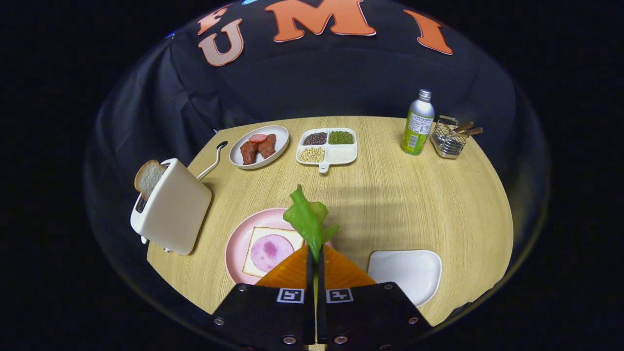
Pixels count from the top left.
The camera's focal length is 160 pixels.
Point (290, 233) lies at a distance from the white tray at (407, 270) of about 219 mm.
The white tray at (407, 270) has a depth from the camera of 197 mm.
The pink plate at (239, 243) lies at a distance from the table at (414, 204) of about 360 mm.
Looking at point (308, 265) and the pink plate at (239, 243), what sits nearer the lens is point (308, 265).
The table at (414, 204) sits 279 mm from the camera.
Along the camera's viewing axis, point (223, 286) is 223 mm out.
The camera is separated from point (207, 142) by 836 mm.
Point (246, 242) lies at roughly 269 mm from the camera.
